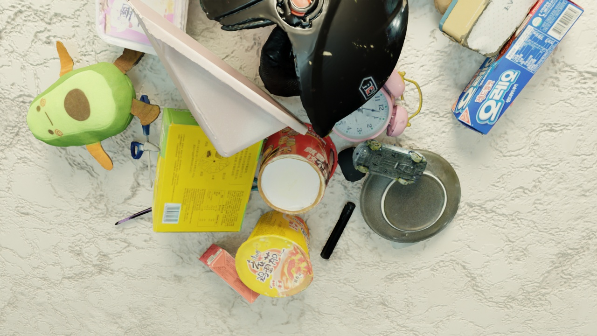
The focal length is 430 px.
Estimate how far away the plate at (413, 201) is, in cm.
74.2
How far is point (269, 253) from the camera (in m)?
0.740
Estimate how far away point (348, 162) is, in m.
0.708
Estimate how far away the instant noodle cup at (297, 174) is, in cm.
71.6
